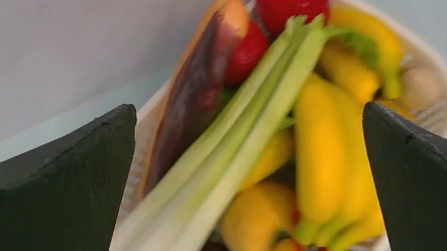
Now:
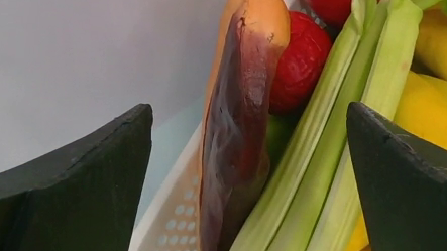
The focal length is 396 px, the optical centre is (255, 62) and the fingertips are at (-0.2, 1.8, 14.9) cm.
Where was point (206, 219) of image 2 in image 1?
[164, 139]
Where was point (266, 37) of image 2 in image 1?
[234, 29]
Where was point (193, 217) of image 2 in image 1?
[152, 140]
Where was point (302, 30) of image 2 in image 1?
[252, 32]
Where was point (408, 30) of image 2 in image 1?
[316, 46]
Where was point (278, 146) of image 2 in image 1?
[224, 100]
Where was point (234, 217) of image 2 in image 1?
[187, 138]
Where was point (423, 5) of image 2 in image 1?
[329, 33]
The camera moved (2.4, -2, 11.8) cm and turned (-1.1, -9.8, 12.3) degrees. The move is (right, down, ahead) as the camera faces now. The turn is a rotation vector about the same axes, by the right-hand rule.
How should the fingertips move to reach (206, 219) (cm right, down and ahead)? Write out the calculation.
In image 1: (164, 139)
Lens distortion: small
With the camera's turn undone = (164, 139) rotated by (1.1, 9.8, -12.3) degrees = (250, 140)
Disparity in y = 140 - 219 = -79 px
Pixels from centre = 140 - 62 = 78 px
Depth = (focal length * move down - pixels from centre * move ahead) / disparity = (396 * (-2) - 78 * 11.8) / (-79) = (-792 - 920.4) / (-79) = -1712.4 / (-79) = 21.7 cm
Right of the camera = (x - centre x) * depth / focal length = (206 - 255) * 21.7 / 396 = -2.7 cm
Down from the camera = (y - centre y) * depth / focal length = (219 - 62) * 21.7 / 396 = 8.6 cm
From the fingertips = (right, down, depth) - fingertips = (-2.7, 8.6, 21.7) - (-0.2, 1.8, 14.9) = (-2.5, 6.8, 6.8) cm
Is that point where the fingertips would close? no
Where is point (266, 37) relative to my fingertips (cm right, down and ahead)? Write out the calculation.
In image 1: (234, 29)
Lens distortion: small
With the camera's turn undone = (234, 29) rotated by (1.1, 9.8, -12.3) degrees = (294, 19)
Disparity in x = 294 - 266 = 28 px
Pixels from centre = 294 - 255 = 39 px
Depth = (focal length * move right - pixels from centre * move ahead) / disparity = (396 * 2.4 - 39 * 11.8) / 28 = (950.4 - 460.2) / 28 = 490.2 / 28 = 17.5 cm
Right of the camera = (x - centre x) * depth / focal length = (266 - 255) * 17.5 / 396 = 0.5 cm
Down from the camera = (y - centre y) * depth / focal length = (37 - 62) * 17.5 / 396 = -1.1 cm
From the fingertips = (right, down, depth) - fingertips = (0.5, -1.1, 17.5) - (-0.2, 1.8, 14.9) = (0.7, -2.9, 2.6) cm
Is that point where the fingertips would close? no
